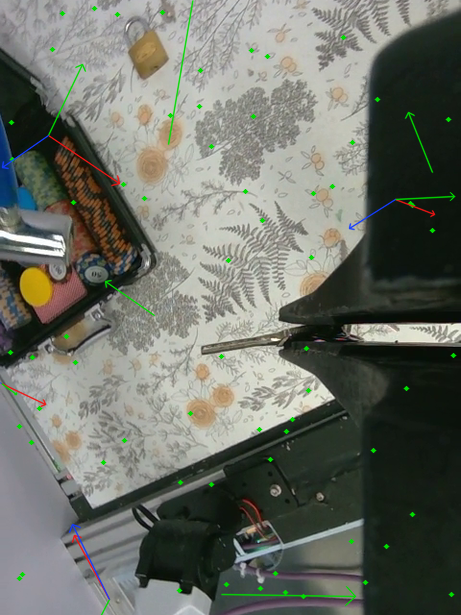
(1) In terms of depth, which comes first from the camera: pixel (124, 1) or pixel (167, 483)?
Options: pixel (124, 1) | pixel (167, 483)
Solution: pixel (124, 1)
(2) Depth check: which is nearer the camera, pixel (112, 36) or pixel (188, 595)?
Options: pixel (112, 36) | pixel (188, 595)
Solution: pixel (188, 595)
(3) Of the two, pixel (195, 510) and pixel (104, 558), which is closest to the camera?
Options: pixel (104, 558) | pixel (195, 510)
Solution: pixel (195, 510)
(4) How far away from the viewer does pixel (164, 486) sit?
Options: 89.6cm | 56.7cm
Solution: 56.7cm
